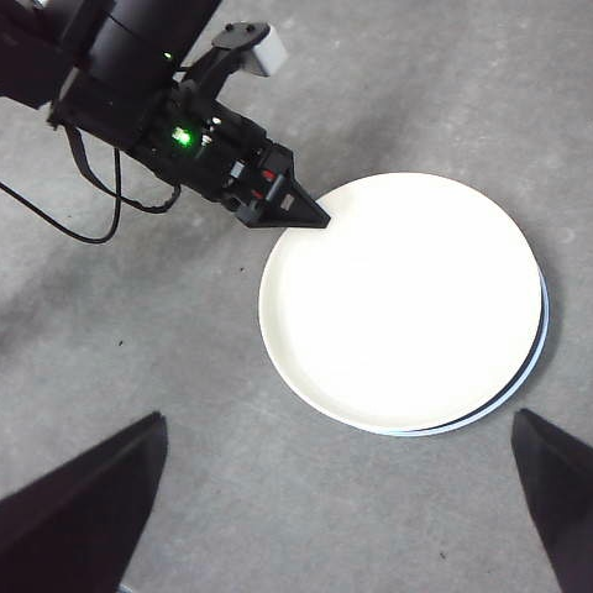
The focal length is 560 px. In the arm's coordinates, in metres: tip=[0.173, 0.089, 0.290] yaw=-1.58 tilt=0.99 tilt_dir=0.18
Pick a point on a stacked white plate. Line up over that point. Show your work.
Stacked white plate: pixel (398, 303)
Spot straight below the gripper: (455, 587)
Offset right in the image ~ -0.021 m
Offset up in the image ~ 0.195 m
Image right, in the arm's axes = (cos(yaw), sin(yaw)) = (cos(-1.58), sin(-1.58)) = (-0.009, -1.000)
Image up, in the arm's axes = (-sin(yaw), cos(yaw)) = (1.000, -0.009)
Move = offset right * image right + offset up * image up = -0.021 * (-0.009, -1.000) + 0.195 * (1.000, -0.009) = (0.195, 0.019) m
New position = tip + move = (0.173, 0.089) + (0.195, 0.019) = (0.368, 0.108) m
Distance to move = sqrt(0.195**2 + 0.019**2) = 0.196 m
Lined up before the move (within 0.02 m)? 0.196 >= 0.02, so no
